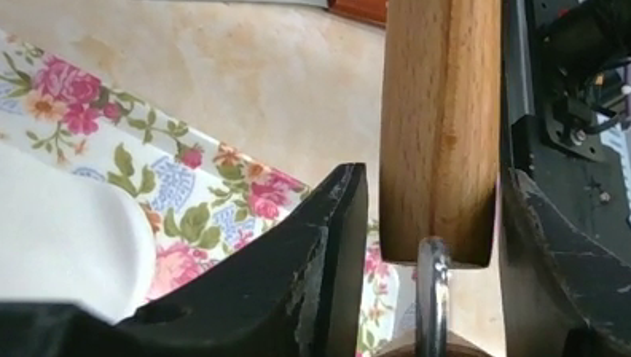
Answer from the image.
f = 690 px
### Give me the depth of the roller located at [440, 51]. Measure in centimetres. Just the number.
13.1

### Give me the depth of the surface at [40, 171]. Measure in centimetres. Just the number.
31.6

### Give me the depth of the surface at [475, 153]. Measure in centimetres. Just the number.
12.8

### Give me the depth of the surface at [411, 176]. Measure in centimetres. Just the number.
12.7

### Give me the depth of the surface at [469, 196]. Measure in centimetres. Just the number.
12.6

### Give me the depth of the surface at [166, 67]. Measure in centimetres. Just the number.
37.7

